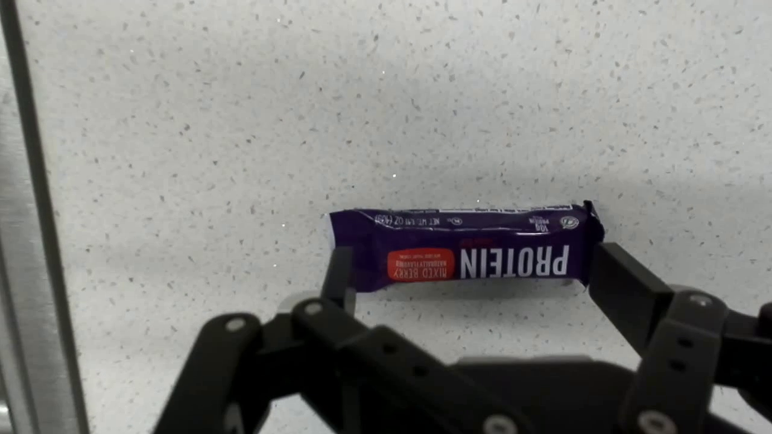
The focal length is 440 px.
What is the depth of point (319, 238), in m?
0.243
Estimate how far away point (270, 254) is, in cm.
24.6
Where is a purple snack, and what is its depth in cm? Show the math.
Pixel: (414, 245)
Edges: (465, 209), (468, 278)
Size in the image = √((468 − 465)² + (278 − 209)²) = 69 px
Actual size ≈ 3.6 cm
Depth = focal length × actual size ÷ size in the image = 440 × 3.6 ÷ 69 = 23.0 cm
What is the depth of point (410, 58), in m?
0.213
